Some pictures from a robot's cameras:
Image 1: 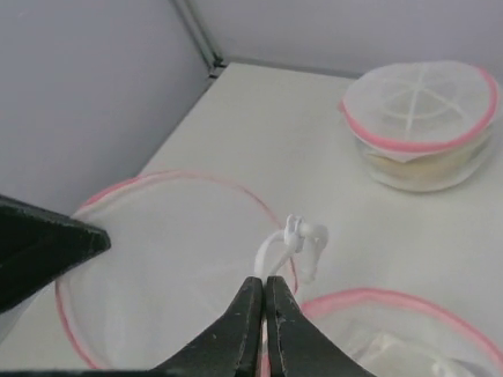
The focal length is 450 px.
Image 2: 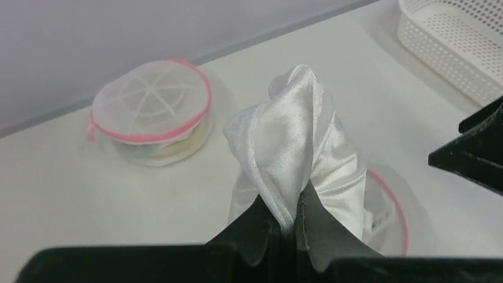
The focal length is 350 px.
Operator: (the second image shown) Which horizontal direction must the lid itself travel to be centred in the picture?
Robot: right
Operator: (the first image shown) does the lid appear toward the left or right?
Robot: right
